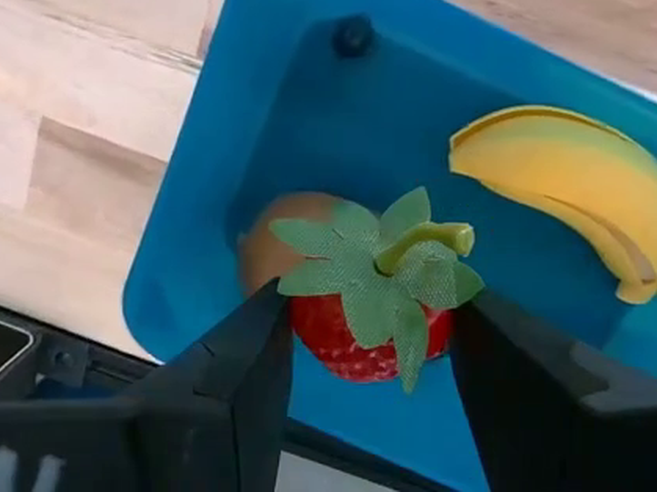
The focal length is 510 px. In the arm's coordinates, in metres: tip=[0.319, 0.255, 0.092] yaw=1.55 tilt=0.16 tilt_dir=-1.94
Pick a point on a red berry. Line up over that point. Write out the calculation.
Red berry: at (366, 365)
Going straight down, the gripper lands at: (377, 295)
Offset right in the image ≈ -0.001 m
Offset up in the image ≈ -0.005 m
Image right, in the arm's axes = (cos(yaw), sin(yaw)) = (cos(1.55), sin(1.55)) = (0.021, 1.000)
Image up, in the arm's axes = (-sin(yaw), cos(yaw)) = (-1.000, 0.021)
Move = offset right * image right + offset up * image up = -0.001 * (0.021, 1.000) + (-0.005) * (-1.000, 0.021) = (0.005, -0.001) m
Goal = tip + move = (0.319, 0.255) + (0.005, -0.001) = (0.324, 0.254) m
Length of the move = sqrt(0.005^2 + (-0.001)^2) = 0.005 m
Already lined up (within 0.02 m)? 0.005 < 0.02, so yes
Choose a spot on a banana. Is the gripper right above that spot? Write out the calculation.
Banana: at (554, 160)
Going straight down, the gripper lands at: (377, 295)
Offset right in the image ≈ 0.052 m
Offset up in the image ≈ 0.017 m
Image right, in the arm's axes = (cos(yaw), sin(yaw)) = (cos(1.55), sin(1.55)) = (0.021, 1.000)
Image up, in the arm's axes = (-sin(yaw), cos(yaw)) = (-1.000, 0.021)
Move = offset right * image right + offset up * image up = 0.052 * (0.021, 1.000) + 0.017 * (-1.000, 0.021) = (-0.016, 0.052) m
Goal = tip + move = (0.319, 0.255) + (-0.016, 0.052) = (0.303, 0.307) m
Length of the move = sqrt((-0.016)^2 + 0.052^2) = 0.054 m
Lined up (within 0.02 m)? 0.054 >= 0.02, so no
